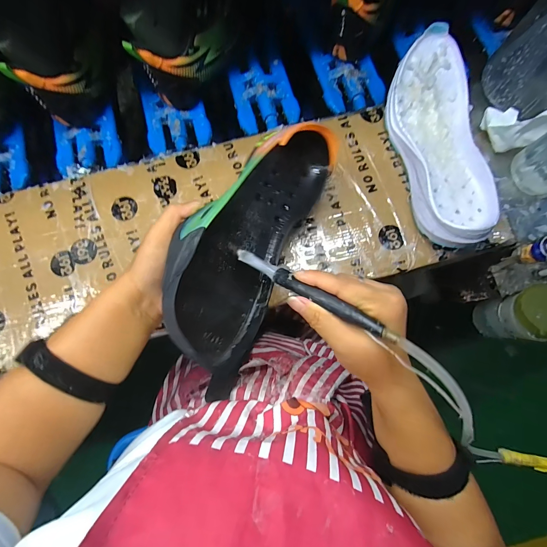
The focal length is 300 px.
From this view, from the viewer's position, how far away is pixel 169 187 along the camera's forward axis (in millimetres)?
415

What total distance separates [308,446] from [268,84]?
1.656 ft

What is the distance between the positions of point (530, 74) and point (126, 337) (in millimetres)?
556

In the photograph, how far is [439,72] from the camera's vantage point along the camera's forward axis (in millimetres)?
417

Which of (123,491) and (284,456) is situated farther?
(284,456)

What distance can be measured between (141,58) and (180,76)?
57mm

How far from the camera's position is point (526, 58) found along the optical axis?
1.246 ft

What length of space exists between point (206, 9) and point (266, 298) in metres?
0.398

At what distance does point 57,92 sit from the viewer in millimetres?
416

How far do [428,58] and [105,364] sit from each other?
525 millimetres

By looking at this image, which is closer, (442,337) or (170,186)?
(170,186)

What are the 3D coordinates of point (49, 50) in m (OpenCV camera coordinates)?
(-0.277, -0.276, 0.387)

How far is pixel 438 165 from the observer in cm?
39.5

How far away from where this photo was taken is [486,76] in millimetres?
435

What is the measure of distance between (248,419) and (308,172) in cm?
28.1

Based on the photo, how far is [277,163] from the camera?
0.340 meters

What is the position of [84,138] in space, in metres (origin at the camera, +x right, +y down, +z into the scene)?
(-0.290, -0.206, 0.473)

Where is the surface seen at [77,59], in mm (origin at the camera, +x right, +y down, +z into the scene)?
(-266, -290, 424)

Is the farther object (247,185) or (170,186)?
(170,186)

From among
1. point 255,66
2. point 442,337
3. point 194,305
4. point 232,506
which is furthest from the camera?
point 442,337

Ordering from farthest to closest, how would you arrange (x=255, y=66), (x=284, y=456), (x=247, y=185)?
(x=255, y=66), (x=247, y=185), (x=284, y=456)

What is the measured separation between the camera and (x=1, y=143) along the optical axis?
1.570 ft

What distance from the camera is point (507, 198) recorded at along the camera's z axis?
41.6 cm
